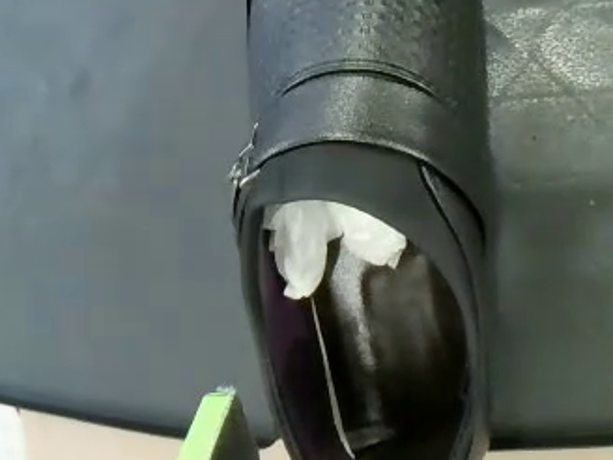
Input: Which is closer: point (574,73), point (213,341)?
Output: point (574,73)
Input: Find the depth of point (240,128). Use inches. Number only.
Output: 11.1
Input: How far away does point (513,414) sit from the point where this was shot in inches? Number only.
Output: 10.3
